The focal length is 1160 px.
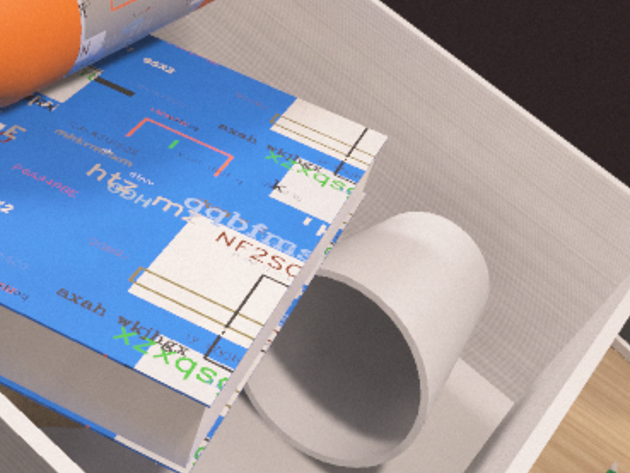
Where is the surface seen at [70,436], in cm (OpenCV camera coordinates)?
(-8.7, 7.1, 41.2)

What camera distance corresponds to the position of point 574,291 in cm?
50.9

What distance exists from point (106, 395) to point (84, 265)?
0.134ft

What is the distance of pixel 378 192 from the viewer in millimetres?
538

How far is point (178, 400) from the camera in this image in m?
0.314

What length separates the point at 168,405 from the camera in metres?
0.316

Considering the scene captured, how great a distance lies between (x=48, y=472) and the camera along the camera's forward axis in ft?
0.839

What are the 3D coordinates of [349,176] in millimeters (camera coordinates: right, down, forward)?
(12, -22, 423)

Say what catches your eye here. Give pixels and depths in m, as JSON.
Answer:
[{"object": "cup", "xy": [357, 354], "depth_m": 0.499}, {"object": "book", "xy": [122, 238], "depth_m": 0.355}, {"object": "bottle", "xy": [9, 4], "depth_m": 0.358}]

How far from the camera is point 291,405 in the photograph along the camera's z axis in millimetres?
467

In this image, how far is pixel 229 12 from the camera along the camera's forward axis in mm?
542

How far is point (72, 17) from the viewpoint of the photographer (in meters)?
0.379
